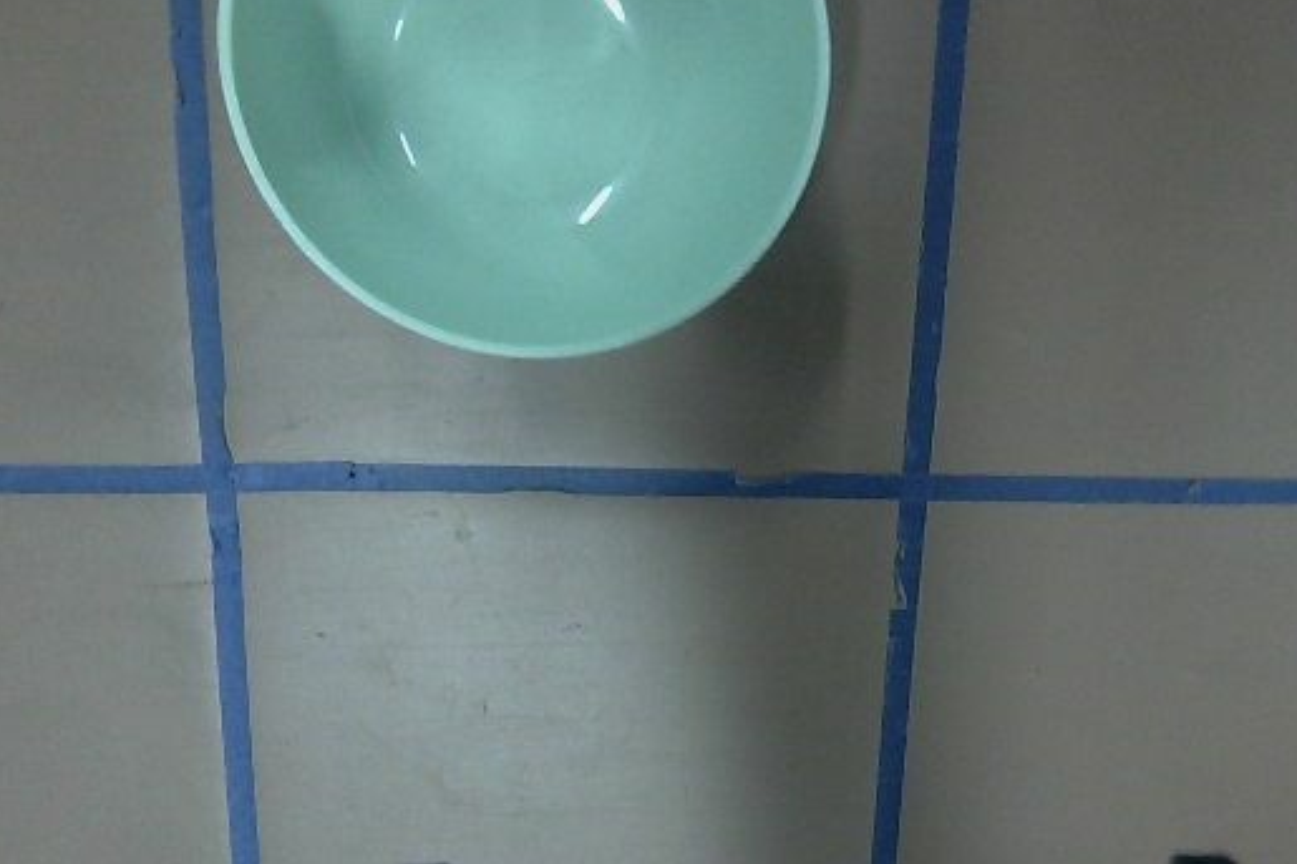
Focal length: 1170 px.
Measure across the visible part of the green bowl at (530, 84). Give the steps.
Actual size ≈ 15.3 cm
Opposite edges: (230, 108), (824, 108)
Size in the image = 824 - 230 = 594 px
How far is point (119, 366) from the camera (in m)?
0.389
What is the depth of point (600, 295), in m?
0.343
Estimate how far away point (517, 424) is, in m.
0.402
